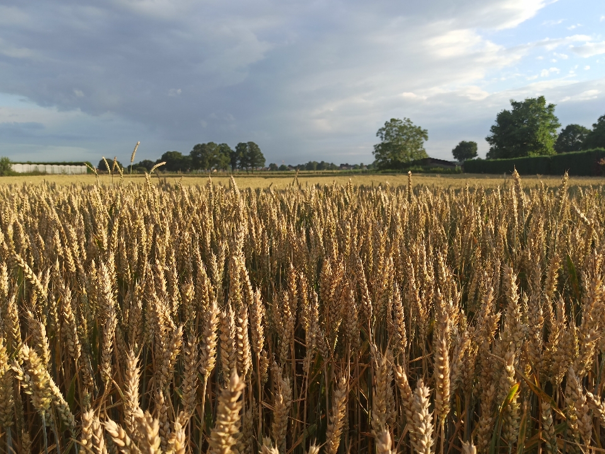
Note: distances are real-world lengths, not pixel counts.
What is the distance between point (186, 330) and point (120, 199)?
2920mm

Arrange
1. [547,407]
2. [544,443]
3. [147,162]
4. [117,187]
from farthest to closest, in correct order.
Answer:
[147,162] → [117,187] → [544,443] → [547,407]

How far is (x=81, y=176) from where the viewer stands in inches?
679

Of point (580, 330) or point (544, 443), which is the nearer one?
point (580, 330)

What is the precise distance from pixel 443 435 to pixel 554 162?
1552 inches

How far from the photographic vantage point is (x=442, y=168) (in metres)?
46.5

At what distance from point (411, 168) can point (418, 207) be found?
51.2 meters

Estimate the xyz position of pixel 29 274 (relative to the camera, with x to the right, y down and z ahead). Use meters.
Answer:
(-1.06, 0.18, 1.43)

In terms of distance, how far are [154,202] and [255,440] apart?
3.14 meters

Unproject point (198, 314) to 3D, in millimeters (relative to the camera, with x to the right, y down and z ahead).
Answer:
(-498, 420, 1751)

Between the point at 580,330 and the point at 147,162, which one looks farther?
the point at 147,162

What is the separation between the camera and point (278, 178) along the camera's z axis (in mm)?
16766

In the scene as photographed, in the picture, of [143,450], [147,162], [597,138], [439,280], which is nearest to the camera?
[143,450]

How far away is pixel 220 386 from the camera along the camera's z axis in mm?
1060

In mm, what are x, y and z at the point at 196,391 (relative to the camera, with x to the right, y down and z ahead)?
(-371, 579, 1288)

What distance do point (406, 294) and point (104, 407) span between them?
109 cm

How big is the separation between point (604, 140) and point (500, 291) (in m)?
58.3

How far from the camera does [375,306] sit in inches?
56.5

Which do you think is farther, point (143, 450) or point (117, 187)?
point (117, 187)

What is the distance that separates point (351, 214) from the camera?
3.18 meters

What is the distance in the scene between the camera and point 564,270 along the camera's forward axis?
6.80 ft

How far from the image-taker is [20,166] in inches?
1887

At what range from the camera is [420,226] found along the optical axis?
267 centimetres
